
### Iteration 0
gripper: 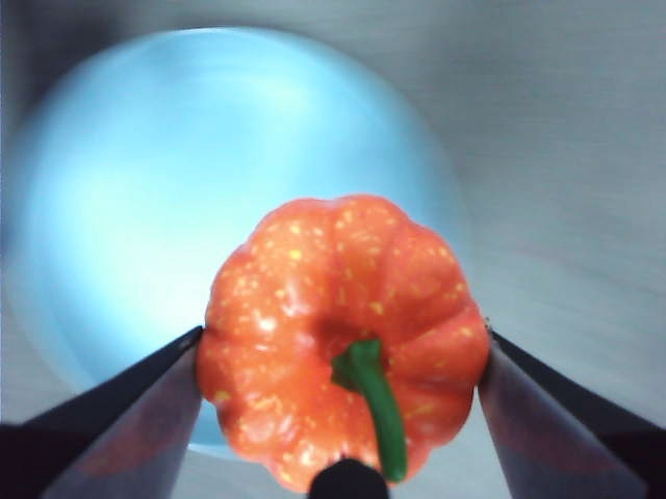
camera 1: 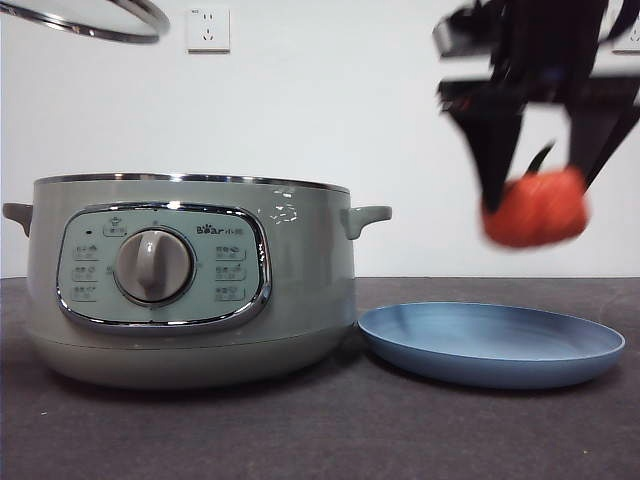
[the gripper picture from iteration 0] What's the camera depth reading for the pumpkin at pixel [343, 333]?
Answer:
about 10.4 cm
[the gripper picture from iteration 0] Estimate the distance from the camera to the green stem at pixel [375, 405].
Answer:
about 8.6 cm

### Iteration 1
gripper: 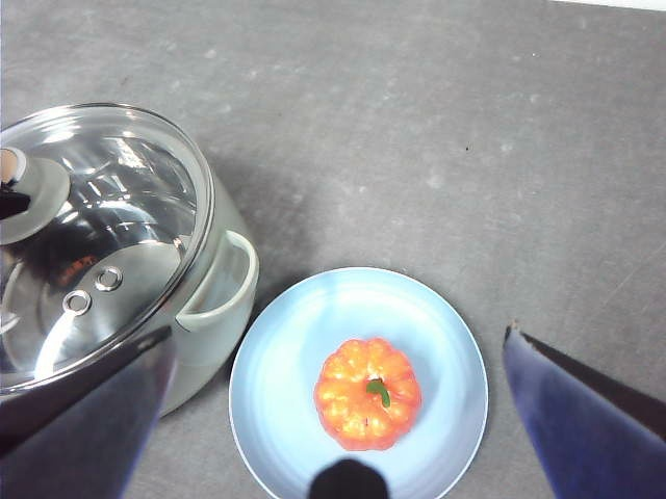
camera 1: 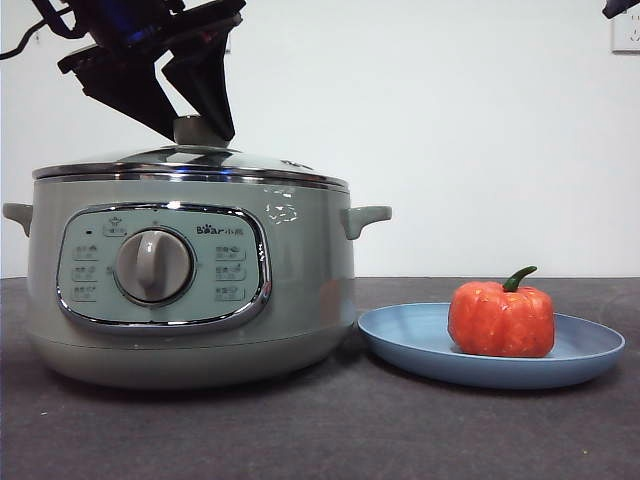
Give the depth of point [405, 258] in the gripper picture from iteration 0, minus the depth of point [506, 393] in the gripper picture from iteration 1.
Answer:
-26.6 cm
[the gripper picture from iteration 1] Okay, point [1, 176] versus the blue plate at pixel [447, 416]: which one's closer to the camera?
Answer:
point [1, 176]
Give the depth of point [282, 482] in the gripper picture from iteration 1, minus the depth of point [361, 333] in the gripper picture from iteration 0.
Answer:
24.1 cm
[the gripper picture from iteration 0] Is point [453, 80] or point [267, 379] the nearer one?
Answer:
point [267, 379]
